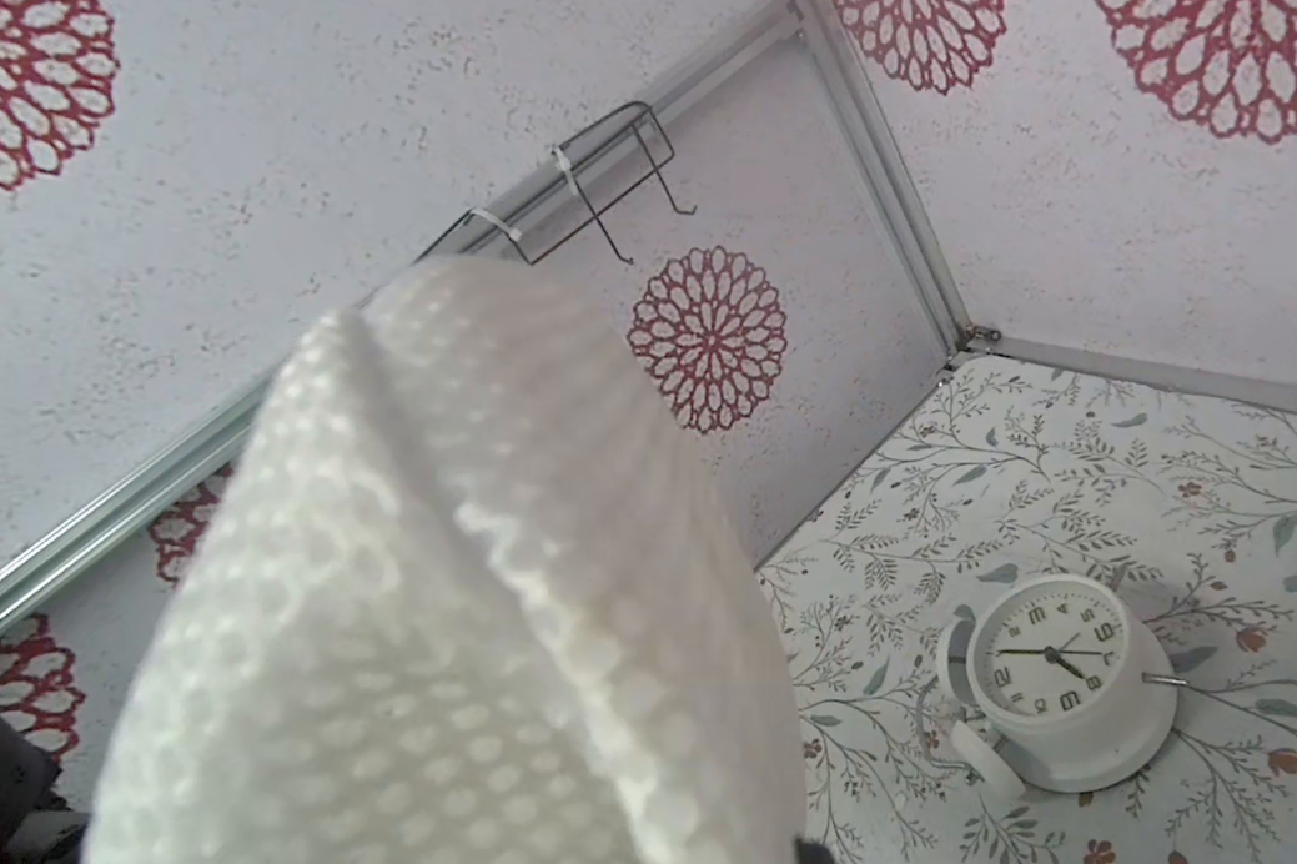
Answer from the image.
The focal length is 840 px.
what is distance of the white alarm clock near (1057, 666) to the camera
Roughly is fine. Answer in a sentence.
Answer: The white alarm clock near (1057, 666) is at a depth of 50 cm.
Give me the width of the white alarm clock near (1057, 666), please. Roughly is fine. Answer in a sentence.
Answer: The breadth of the white alarm clock near (1057, 666) is about 13 cm.
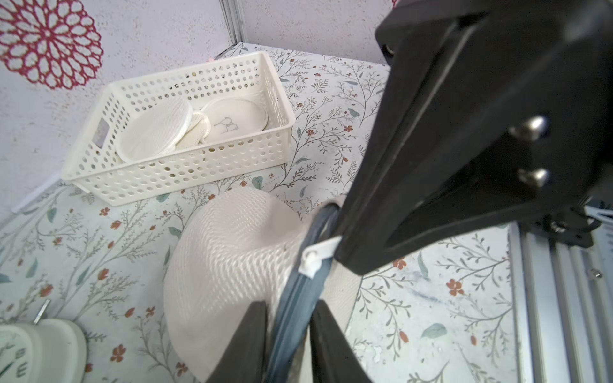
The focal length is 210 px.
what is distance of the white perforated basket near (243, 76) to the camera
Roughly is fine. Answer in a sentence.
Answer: The white perforated basket near (243, 76) is at a depth of 49 cm.
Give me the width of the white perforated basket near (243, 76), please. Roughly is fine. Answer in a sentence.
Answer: The breadth of the white perforated basket near (243, 76) is about 34 cm.
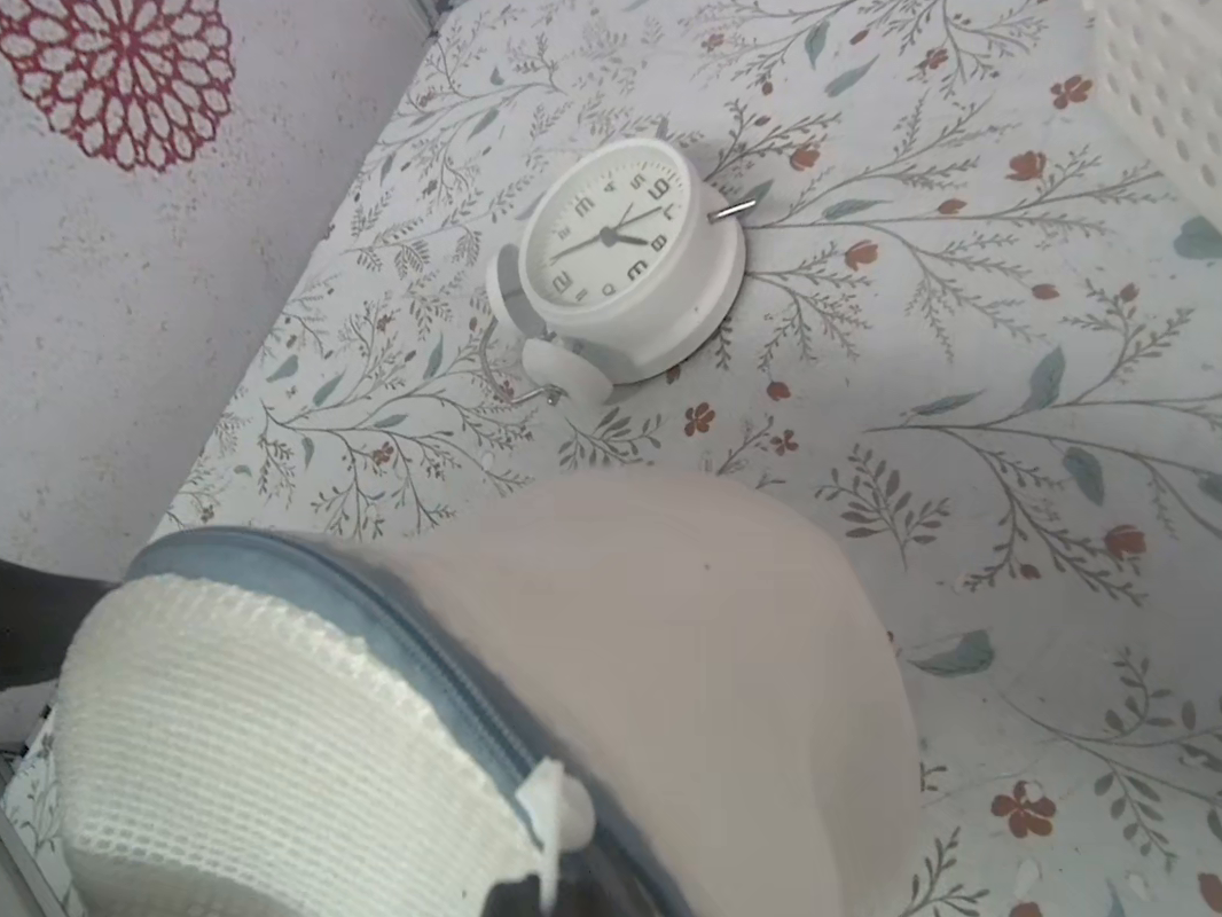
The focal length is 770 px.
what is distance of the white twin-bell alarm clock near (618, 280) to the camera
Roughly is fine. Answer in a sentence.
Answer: The white twin-bell alarm clock near (618, 280) is at a depth of 38 cm.
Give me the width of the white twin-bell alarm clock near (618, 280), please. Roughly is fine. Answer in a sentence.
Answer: The breadth of the white twin-bell alarm clock near (618, 280) is about 12 cm.
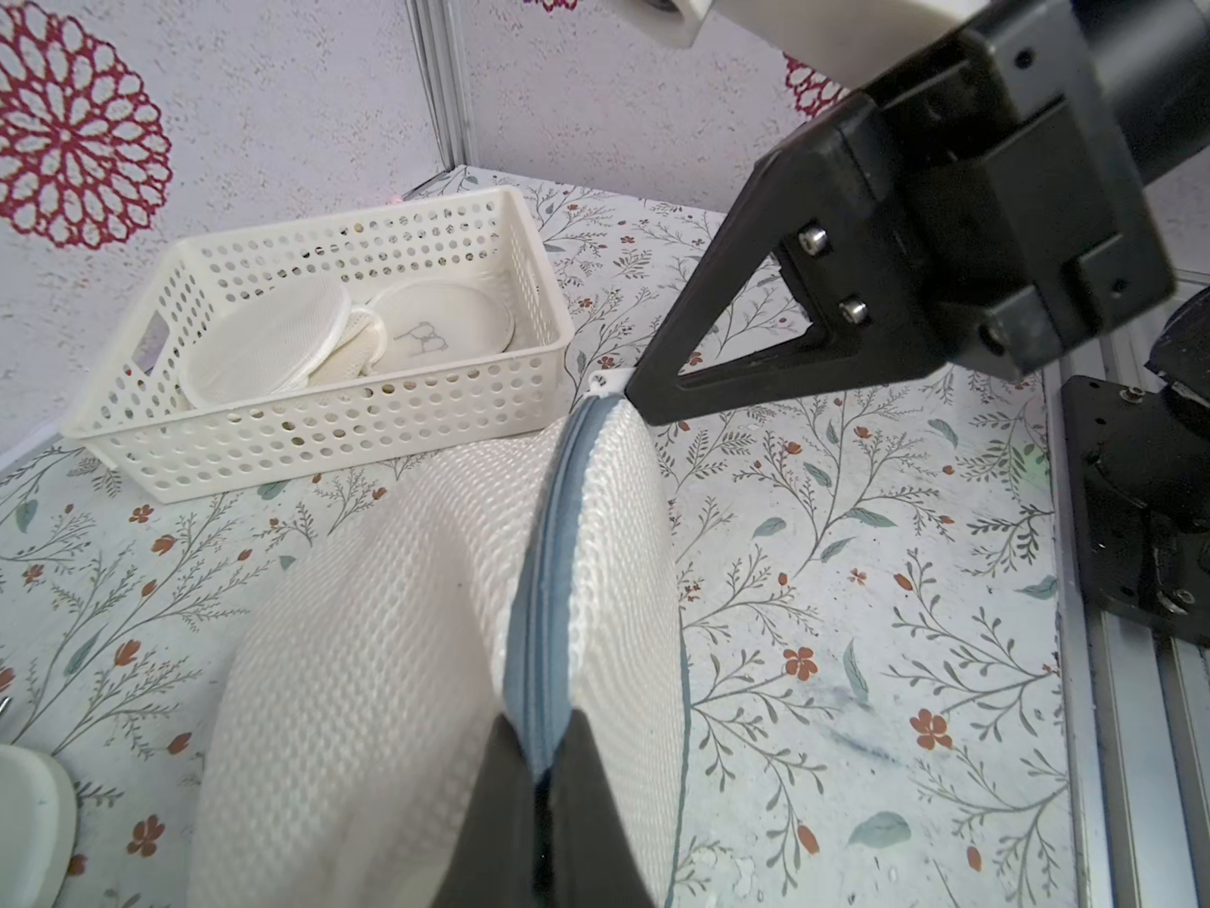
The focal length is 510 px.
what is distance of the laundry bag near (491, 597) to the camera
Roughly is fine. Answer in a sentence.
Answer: The laundry bag near (491, 597) is at a depth of 11 cm.
